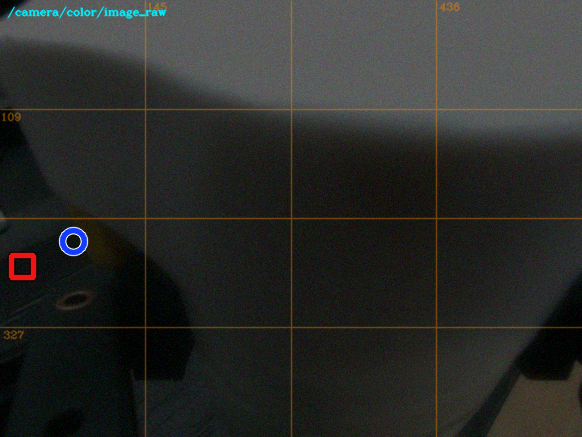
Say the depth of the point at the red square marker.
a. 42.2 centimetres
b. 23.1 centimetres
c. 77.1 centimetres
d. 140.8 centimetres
a.
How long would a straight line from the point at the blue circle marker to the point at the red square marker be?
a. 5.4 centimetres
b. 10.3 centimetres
a.
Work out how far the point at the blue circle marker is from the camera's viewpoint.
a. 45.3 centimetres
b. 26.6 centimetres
a.
